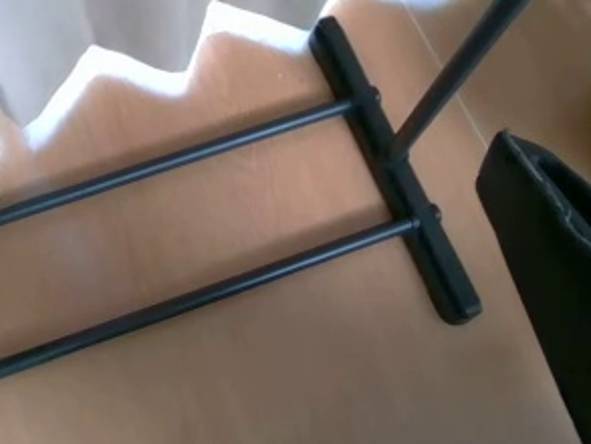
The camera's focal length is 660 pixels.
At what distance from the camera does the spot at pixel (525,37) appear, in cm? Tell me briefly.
That's 95.6 centimeters.
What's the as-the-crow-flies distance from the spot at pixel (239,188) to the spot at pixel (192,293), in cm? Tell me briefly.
~14.5 centimeters
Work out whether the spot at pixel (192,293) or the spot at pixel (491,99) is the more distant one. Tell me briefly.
The spot at pixel (491,99) sits farther back.
